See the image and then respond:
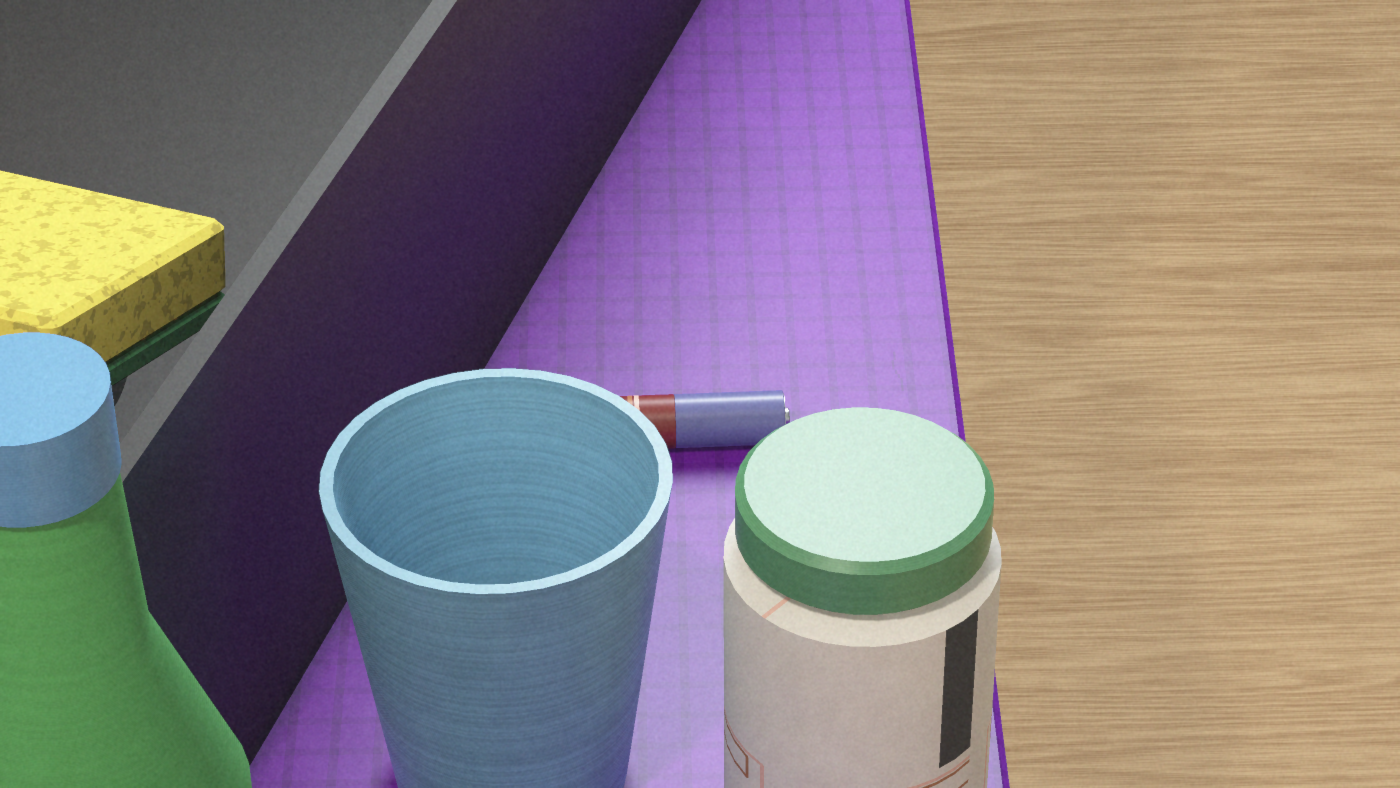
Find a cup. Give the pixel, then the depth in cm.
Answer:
(501, 518), 81.5 cm

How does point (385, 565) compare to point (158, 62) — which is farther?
point (158, 62)

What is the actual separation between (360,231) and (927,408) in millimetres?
179

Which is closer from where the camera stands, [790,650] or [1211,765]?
[790,650]

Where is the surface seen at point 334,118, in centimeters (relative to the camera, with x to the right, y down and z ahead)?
(-10.9, -8.2, 103.5)

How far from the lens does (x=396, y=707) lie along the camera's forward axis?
0.78 m

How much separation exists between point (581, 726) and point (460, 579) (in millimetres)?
61

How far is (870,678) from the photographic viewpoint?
73.8 cm

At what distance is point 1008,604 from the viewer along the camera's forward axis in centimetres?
213.4

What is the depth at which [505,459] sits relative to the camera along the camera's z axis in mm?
806

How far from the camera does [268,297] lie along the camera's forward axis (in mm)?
780

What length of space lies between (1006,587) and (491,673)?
55.59 inches

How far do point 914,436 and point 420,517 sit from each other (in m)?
0.12

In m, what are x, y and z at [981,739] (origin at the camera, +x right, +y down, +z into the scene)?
(0.063, 0.077, 0.772)

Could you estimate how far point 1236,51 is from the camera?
8.613 ft

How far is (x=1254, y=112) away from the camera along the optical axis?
2.56 metres

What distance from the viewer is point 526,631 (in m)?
0.75

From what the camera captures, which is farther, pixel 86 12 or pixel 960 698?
pixel 86 12
